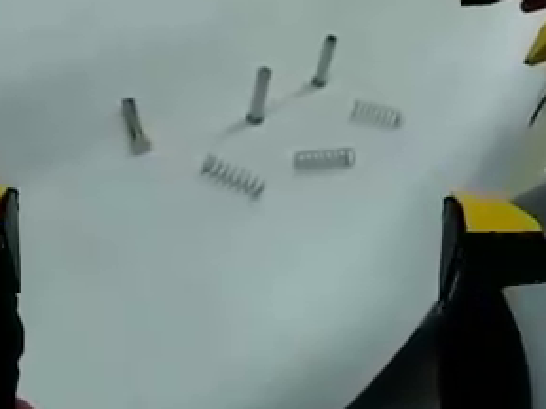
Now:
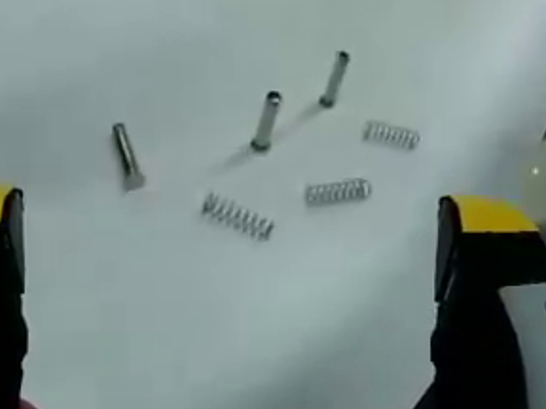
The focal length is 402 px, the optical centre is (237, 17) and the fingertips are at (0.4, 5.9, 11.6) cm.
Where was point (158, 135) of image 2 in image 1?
[163, 108]
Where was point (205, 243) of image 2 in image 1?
[203, 201]
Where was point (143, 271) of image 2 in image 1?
[146, 223]
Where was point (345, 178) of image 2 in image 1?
[332, 147]
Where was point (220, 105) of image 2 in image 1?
[220, 82]
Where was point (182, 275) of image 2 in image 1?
[182, 226]
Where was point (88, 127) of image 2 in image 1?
[98, 102]
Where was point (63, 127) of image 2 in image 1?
[77, 104]
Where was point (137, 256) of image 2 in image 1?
[141, 210]
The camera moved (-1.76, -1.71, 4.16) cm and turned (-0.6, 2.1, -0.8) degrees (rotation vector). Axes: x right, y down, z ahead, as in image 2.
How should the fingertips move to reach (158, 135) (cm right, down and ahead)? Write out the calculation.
Same point in image 1: (163, 108)
Lens distortion: small
With the camera's turn undone = (163, 108) rotated by (0.6, -2.1, 0.8) degrees = (147, 103)
Disparity in y = 103 − 135 = -32 px
Pixels from centre = 103 − 17 = 86 px
Depth = (focal length × move down − pixels from centre × move ahead) ÷ disparity = (402 × (-1.71) − 86 × 4.16) ÷ (-32) = (-687.42 − 357.76) ÷ (-32) = -1045.18 ÷ (-32) = 32.7 cm
Right of the camera ≈ -6.7 cm
Down from the camera ≈ 10.1 cm
From the fingertips = (right, down, depth) − fingertips = (-6.7, 10.1, 32.7) − (0.4, 5.9, 11.6) = (-7.1, 4.2, 21.1) cm
Would closing now pinch that exact spot? no
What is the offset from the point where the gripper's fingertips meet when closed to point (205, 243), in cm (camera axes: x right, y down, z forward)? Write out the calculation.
Same point in image 1: (203, 201)
Lens distortion: too large to triangulate
Estimated depth ≈ 24.1 cm
Right of the camera ≈ -2.2 cm
Down from the camera ≈ 15.3 cm
From the fingertips = (right, down, depth) − fingertips = (-2.2, 15.3, 24.1) − (0.4, 5.9, 11.6) = (-2.6, 9.4, 12.5) cm
Would closing now pinch that exact spot? no
